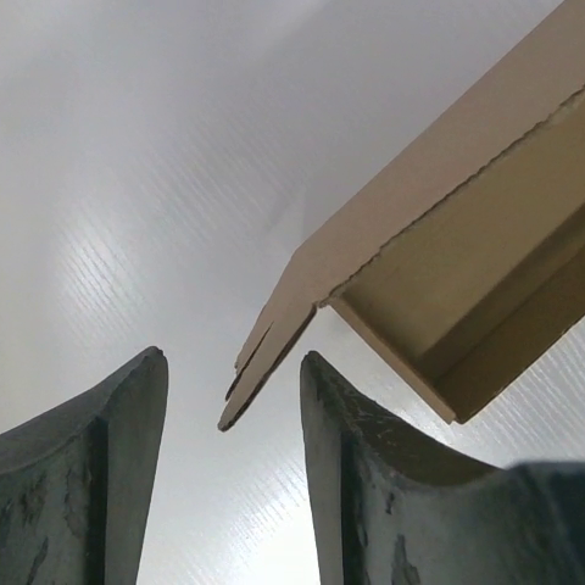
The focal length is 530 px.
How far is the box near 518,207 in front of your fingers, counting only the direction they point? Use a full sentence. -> For the fingertips to be even with the box near 518,207, the arm must advance 11.0 cm.
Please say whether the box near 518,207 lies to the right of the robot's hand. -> Yes.
